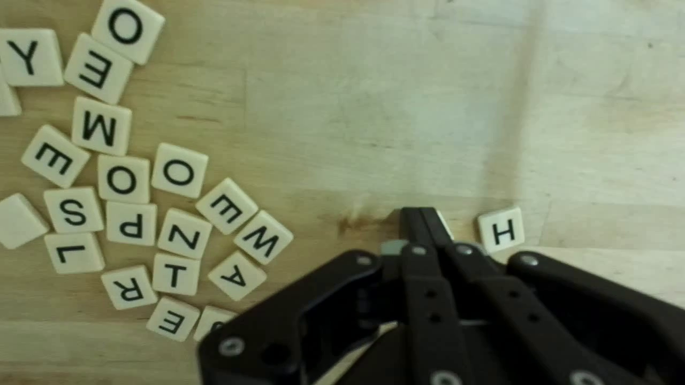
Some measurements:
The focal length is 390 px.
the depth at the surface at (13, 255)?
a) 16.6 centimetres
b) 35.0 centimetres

a)

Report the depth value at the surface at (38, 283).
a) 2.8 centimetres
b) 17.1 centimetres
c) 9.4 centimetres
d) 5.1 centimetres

b)

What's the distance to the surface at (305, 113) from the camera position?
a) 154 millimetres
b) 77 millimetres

a)

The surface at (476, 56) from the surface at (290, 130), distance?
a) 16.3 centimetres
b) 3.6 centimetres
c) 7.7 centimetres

c)

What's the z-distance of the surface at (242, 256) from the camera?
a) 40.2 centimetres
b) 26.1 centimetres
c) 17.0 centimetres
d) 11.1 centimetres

c)

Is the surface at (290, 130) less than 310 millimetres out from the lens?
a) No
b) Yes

b)

